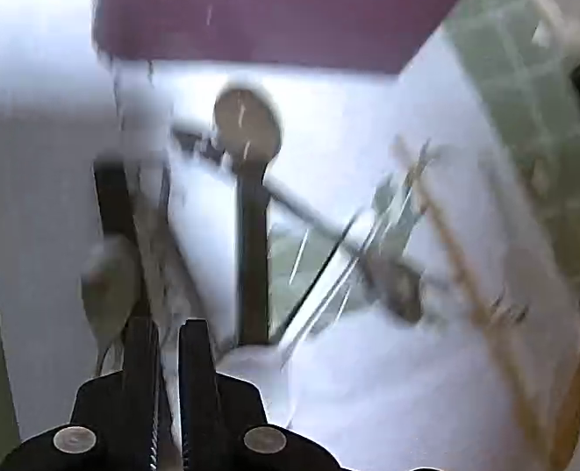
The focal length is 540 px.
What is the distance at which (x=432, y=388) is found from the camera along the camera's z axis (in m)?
0.230

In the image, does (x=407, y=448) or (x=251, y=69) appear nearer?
(x=407, y=448)

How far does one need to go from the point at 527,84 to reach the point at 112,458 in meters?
0.367

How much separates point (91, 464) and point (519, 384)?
24.3cm

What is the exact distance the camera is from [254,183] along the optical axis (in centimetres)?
23.2

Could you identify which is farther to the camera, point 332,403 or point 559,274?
point 559,274

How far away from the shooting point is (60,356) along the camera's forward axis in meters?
0.170

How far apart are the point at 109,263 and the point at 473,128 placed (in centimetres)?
23.8

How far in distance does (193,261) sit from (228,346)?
36mm

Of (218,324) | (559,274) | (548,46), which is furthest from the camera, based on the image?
(548,46)

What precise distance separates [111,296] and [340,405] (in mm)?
99

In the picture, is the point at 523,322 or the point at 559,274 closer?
the point at 523,322

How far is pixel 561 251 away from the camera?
313 millimetres

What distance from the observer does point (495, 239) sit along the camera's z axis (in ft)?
0.947

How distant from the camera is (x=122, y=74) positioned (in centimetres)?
22.7

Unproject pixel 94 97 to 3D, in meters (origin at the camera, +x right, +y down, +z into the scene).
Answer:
(-0.083, -0.059, 0.216)

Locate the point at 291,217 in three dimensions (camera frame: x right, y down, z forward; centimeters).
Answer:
(0.1, -0.8, 23.4)

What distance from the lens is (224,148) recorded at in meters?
0.234

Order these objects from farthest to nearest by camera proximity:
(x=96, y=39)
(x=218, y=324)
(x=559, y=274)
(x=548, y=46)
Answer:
(x=548, y=46) > (x=559, y=274) > (x=96, y=39) > (x=218, y=324)

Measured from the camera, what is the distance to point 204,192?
8.73 inches

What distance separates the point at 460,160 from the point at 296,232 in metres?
0.128

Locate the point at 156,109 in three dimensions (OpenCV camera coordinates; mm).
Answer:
(-58, -56, 228)

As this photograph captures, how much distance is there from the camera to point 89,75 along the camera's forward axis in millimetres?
218
